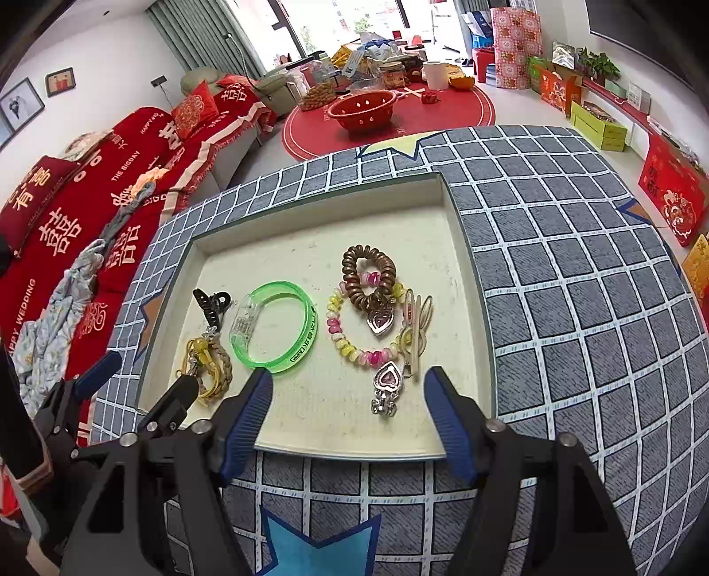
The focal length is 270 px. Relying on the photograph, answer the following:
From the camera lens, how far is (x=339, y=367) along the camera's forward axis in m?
0.183

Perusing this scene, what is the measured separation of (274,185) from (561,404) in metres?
0.402

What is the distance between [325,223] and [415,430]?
0.201 m

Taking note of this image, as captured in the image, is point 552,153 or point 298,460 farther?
point 552,153

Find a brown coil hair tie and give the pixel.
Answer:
(369,276)

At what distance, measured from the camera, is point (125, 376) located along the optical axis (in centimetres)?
26.9

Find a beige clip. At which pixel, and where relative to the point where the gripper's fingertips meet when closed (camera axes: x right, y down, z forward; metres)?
(415, 331), offset (0.042, -0.019, 0.039)

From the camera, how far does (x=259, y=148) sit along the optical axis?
1888mm

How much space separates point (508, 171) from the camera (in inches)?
8.95

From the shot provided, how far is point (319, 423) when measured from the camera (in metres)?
0.168

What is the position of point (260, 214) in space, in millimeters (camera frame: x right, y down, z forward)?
(-88, -90, 258)

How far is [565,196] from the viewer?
0.621ft

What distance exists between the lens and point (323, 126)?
0.699 meters

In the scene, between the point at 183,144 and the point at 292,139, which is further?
the point at 183,144

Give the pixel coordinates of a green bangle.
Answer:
(274, 327)

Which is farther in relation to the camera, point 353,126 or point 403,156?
point 353,126

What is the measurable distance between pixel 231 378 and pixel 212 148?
148.3 centimetres

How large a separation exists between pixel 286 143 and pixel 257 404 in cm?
82.5

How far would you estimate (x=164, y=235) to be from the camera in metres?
0.415

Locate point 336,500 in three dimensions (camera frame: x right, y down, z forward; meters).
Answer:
(-0.006, 0.125, 0.139)

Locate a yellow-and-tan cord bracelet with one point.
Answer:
(218, 359)

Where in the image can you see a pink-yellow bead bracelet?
[357,353]

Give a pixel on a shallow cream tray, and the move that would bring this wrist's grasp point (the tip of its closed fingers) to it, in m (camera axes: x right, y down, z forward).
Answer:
(460, 274), offset (0.083, -0.057, 0.061)
